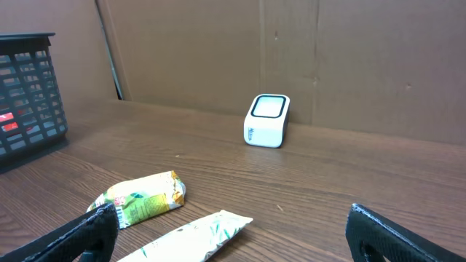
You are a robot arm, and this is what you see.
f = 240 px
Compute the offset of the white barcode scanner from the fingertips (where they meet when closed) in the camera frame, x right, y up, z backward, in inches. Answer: 3.1, 2.1, -16.8
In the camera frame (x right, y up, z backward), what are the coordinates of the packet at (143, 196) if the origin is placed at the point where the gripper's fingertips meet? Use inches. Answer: -5.1, -2.5, -9.9
